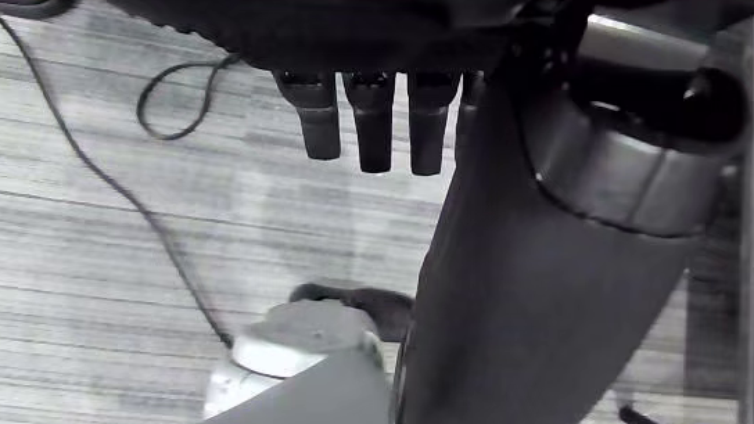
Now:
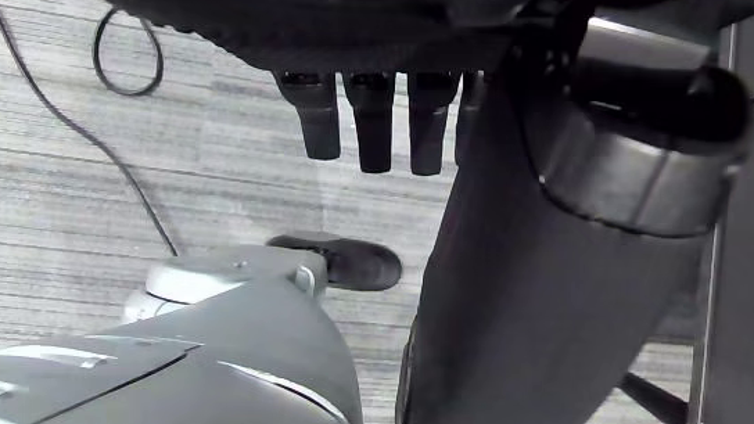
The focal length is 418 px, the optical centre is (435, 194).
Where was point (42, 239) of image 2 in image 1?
[75, 286]
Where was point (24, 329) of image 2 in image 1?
[54, 377]
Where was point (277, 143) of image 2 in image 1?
[307, 191]
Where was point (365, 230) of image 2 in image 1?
[390, 278]
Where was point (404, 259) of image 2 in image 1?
hidden
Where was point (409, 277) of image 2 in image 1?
hidden
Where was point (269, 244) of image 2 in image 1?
[298, 294]
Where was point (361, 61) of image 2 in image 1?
on the gripper
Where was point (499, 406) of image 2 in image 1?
on the gripper
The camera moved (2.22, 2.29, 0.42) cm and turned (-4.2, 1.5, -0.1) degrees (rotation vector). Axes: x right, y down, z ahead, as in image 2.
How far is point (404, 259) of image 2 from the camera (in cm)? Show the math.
Match in image 1: hidden, so can't triangulate
Depth: about 61.6 cm
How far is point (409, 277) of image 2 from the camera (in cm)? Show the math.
Match in image 1: hidden, so can't triangulate
Depth: about 61.7 cm
